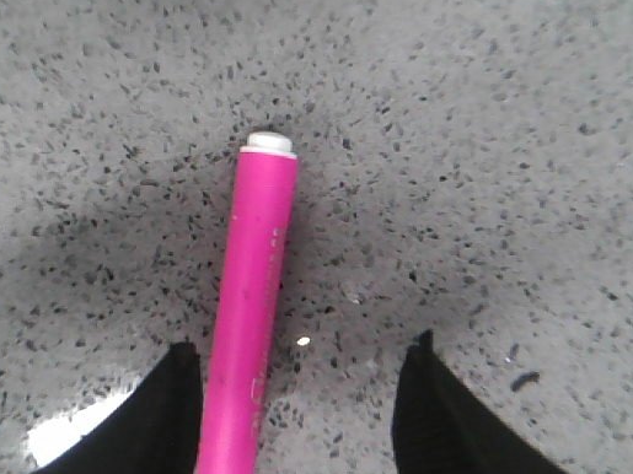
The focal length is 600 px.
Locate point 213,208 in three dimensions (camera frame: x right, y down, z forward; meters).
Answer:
(-0.029, -0.008, 0.169)

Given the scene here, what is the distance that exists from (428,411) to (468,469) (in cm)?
1.8

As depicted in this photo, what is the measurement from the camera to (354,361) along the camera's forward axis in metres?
0.18

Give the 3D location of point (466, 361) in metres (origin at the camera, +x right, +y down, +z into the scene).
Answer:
(0.044, 0.037, 0.181)

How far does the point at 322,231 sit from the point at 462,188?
43 millimetres

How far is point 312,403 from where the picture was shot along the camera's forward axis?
0.18 metres

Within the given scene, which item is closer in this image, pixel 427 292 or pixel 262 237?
pixel 262 237

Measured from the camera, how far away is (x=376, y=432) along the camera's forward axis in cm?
17.9

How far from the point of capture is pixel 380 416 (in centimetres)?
17.9

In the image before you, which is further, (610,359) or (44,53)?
(610,359)

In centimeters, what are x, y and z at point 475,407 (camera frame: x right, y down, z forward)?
(2.4, 2.5, 9.2)

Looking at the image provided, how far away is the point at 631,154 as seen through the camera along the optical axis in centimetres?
18.5

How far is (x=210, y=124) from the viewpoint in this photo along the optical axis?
16.8cm

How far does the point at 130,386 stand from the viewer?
16.8 cm

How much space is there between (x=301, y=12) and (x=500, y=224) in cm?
8.4

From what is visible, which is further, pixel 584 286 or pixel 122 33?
pixel 584 286

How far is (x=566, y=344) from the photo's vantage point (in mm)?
185

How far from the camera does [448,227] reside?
17.9 centimetres

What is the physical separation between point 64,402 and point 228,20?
114 millimetres

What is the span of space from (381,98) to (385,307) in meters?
0.06
